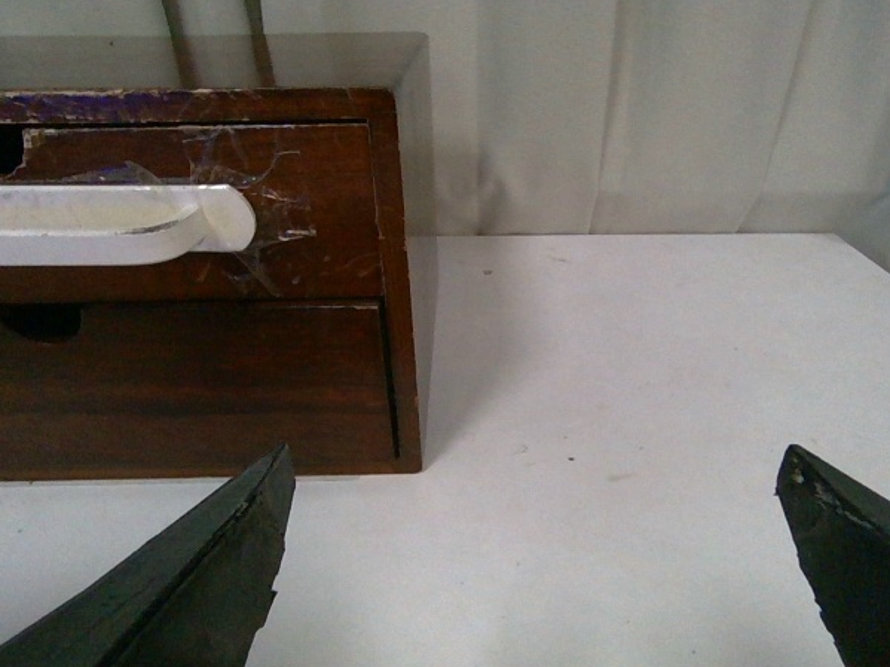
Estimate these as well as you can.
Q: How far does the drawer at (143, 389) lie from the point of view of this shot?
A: 30.3 cm
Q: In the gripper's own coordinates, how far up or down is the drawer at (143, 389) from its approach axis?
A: 11.0 cm down
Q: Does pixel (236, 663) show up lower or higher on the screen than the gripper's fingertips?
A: lower
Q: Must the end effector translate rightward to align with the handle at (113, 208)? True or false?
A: false
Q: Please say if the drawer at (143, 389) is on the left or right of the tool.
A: left
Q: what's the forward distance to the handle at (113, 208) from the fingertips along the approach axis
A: 16.5 cm
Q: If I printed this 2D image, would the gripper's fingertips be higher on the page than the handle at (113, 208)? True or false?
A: false
